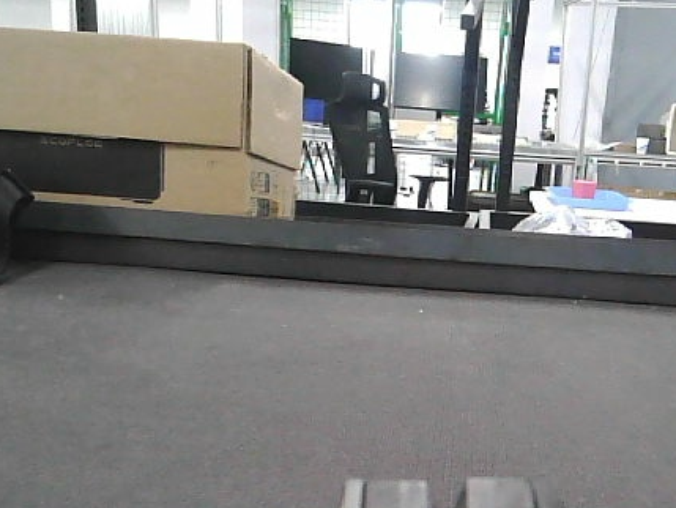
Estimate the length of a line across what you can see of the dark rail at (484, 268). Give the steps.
Real span ≈ 7.8 cm
Edges: (483, 292), (487, 230)
Span in the image = √((487 − 483)² + (292 − 230)²) = 62 px
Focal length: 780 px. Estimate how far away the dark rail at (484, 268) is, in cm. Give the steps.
Depth = focal length × real span ÷ span in the image = 780 × 7.8 ÷ 62 = 98.1 cm
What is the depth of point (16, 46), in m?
0.988
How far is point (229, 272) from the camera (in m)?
1.024
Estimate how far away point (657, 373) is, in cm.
73.5
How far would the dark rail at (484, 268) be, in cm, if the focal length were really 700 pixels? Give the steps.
Depth = focal length × real span ÷ span in the image = 700 × 7.8 ÷ 62 = 88.1 cm
